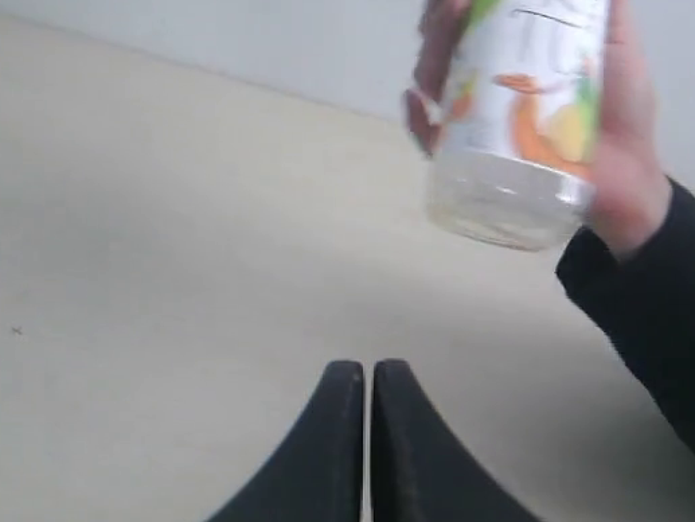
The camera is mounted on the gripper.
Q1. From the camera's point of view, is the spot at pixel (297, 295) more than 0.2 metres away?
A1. Yes

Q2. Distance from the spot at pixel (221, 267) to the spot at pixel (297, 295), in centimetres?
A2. Approximately 6.9 centimetres.

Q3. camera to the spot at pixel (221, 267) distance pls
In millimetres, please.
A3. 553 millimetres or so.

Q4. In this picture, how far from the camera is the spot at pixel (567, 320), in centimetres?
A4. It's 56.3 centimetres away.

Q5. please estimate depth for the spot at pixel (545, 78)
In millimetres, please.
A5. 226 millimetres or so.

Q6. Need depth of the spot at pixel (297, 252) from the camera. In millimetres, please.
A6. The spot at pixel (297, 252) sits about 577 millimetres away.

